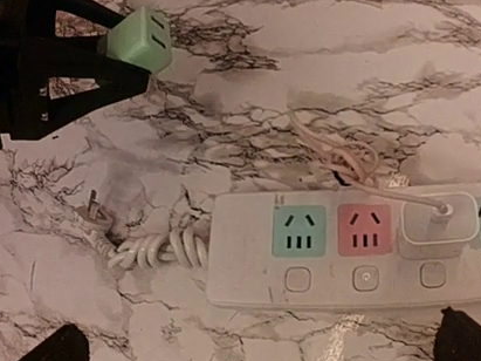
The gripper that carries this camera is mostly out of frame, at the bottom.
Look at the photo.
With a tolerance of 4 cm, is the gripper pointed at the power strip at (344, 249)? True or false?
false
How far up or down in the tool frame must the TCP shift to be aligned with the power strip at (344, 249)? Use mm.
down 75 mm
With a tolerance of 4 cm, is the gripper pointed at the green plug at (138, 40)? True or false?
false
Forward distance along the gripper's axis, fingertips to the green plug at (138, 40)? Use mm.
about 158 mm
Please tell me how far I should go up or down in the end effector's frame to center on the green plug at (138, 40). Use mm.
up 46 mm
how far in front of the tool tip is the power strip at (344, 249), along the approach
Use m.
about 0.127 m
